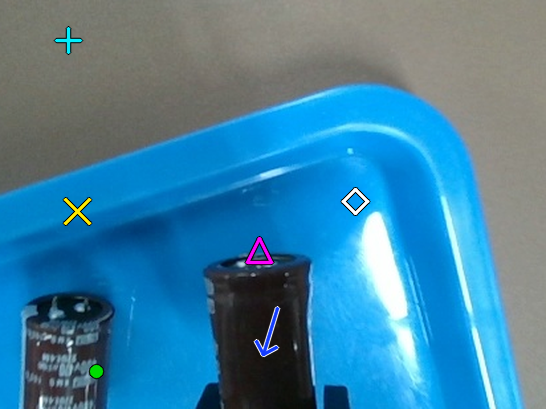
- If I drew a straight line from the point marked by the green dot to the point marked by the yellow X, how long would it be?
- 6 centimeters
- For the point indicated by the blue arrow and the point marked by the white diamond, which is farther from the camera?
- the point marked by the white diamond
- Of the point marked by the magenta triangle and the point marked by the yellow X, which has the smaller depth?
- the point marked by the yellow X
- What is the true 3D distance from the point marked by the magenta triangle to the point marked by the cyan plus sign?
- 10 centimeters
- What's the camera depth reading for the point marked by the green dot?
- 18 centimeters
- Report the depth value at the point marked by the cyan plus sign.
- 18 centimeters
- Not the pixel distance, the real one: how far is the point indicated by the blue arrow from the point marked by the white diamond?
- 8 centimeters
